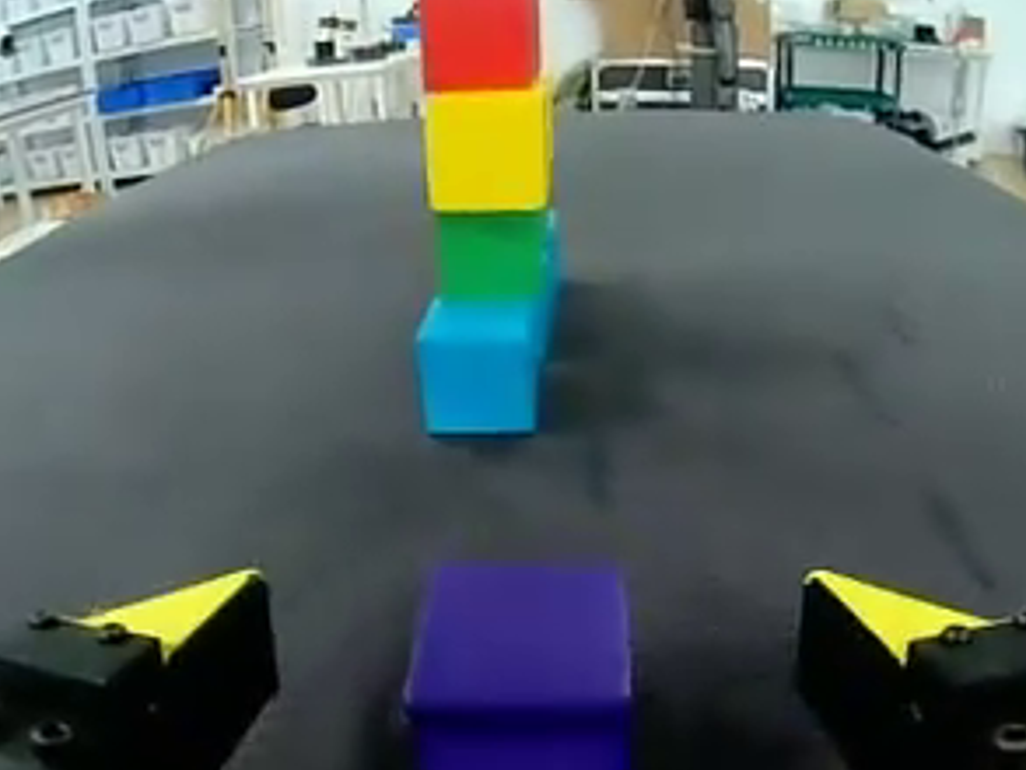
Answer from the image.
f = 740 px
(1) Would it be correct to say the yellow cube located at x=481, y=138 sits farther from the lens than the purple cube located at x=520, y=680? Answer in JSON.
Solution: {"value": "yes"}
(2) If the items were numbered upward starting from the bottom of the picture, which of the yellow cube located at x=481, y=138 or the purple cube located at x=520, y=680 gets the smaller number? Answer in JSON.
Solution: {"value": "the purple cube"}
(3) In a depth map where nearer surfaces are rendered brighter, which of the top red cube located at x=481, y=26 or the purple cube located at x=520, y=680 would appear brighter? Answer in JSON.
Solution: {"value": "the purple cube"}
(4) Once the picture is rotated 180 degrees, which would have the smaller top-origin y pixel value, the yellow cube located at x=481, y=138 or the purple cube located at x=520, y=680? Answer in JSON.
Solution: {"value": "the purple cube"}
